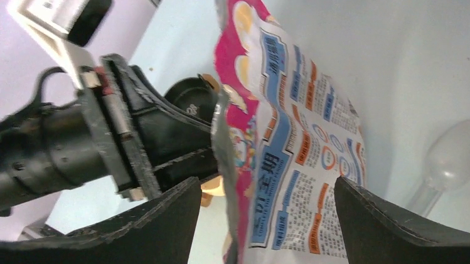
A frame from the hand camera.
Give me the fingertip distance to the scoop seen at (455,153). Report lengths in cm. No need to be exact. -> 37 cm
